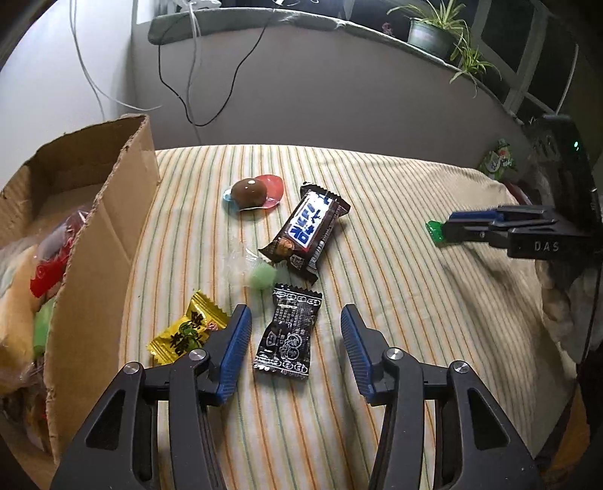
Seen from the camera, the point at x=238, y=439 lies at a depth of 80 mm.
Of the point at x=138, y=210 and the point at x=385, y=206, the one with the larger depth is the point at x=385, y=206.
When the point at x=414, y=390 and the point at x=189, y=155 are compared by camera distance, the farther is the point at x=189, y=155.
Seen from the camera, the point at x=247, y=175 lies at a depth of 191 mm.
